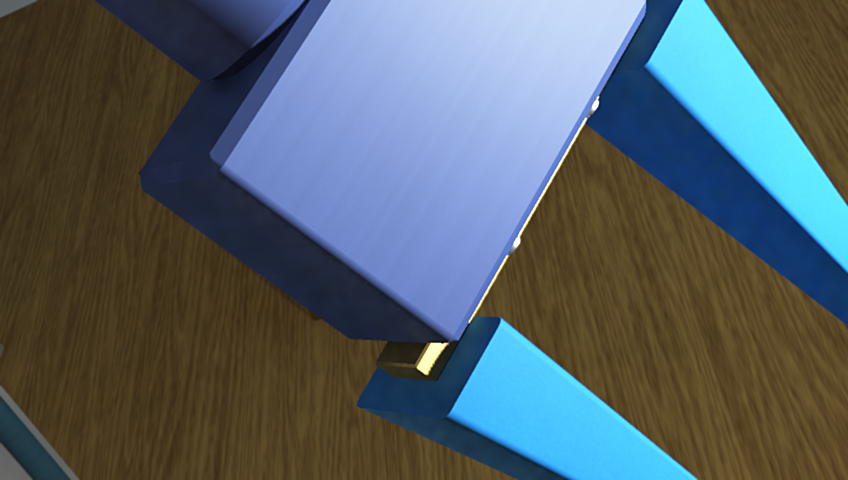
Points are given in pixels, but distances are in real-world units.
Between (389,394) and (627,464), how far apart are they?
0.168 ft

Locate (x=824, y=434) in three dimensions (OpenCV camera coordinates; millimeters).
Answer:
(543, 264, 2055)

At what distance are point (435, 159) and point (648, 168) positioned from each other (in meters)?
0.09

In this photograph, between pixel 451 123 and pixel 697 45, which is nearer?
pixel 451 123

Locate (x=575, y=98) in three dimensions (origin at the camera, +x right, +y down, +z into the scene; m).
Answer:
(0.030, -0.028, 0.301)

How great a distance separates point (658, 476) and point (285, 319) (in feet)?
8.21

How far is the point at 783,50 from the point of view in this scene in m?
2.77

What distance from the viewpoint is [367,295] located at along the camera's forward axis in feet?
0.94

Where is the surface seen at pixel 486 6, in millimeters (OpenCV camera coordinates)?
(12, -45, 293)

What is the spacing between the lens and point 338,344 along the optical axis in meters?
2.67

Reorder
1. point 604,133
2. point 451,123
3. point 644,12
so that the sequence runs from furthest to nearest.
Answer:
1. point 604,133
2. point 644,12
3. point 451,123

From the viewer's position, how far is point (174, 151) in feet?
0.95

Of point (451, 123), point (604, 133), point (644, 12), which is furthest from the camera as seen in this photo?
point (604, 133)

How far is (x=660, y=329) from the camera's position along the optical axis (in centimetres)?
235.0

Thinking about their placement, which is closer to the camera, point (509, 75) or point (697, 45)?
point (509, 75)

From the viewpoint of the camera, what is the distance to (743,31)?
2.88 metres

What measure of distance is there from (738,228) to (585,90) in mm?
74

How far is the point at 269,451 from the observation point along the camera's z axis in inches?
99.61

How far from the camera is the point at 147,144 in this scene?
141.14 inches

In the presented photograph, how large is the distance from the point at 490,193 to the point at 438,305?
0.96 inches

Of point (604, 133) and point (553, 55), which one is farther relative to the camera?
point (604, 133)

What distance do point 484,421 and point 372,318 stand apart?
0.03 m

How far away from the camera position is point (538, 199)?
0.30 meters
